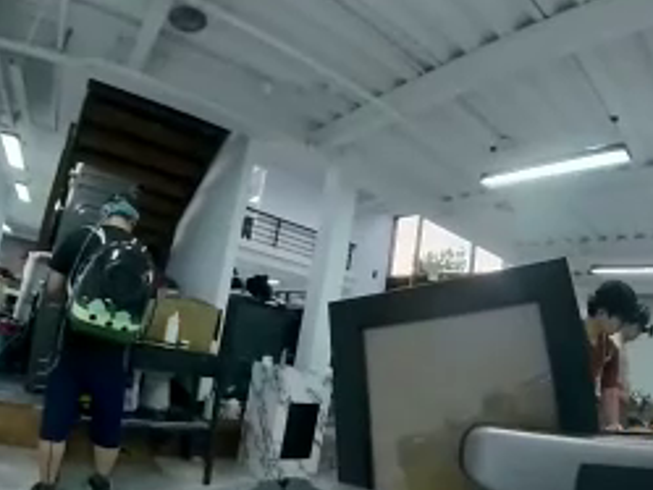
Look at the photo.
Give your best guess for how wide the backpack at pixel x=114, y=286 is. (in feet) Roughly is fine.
Approximately 1 ft.

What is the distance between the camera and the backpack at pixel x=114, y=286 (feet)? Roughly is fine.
Approximately 5 ft.

